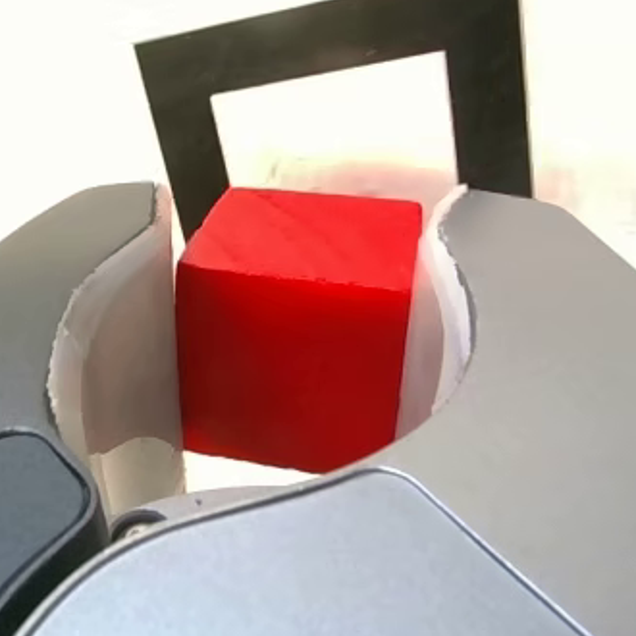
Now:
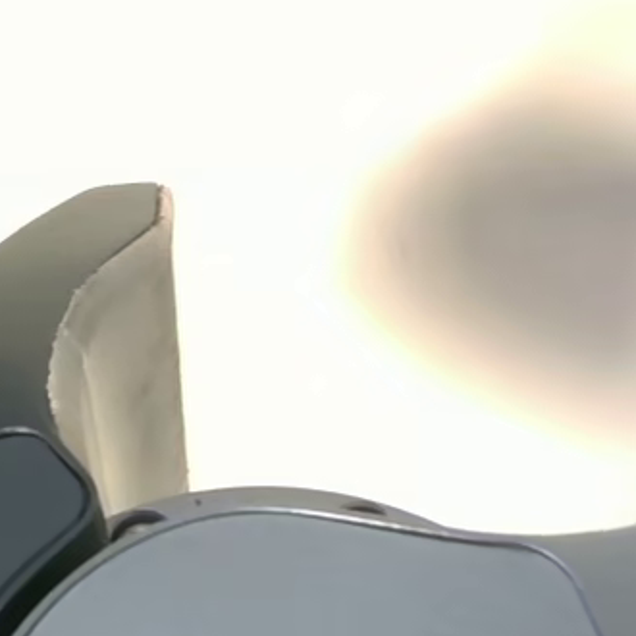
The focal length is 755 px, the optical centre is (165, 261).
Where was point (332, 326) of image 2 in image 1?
out of view
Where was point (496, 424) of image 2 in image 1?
out of view
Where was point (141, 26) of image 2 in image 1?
out of view
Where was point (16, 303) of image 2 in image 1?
moved
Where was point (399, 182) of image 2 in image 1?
out of view
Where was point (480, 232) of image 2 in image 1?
out of view
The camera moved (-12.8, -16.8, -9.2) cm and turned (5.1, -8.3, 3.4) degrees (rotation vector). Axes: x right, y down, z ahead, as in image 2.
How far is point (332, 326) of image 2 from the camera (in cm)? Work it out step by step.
Same point in image 1: out of view, so can't triangulate
Depth by eye: about 29.3 cm
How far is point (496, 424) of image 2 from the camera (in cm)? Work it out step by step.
Same point in image 1: out of view, so can't triangulate
Depth by eye: about 28.3 cm
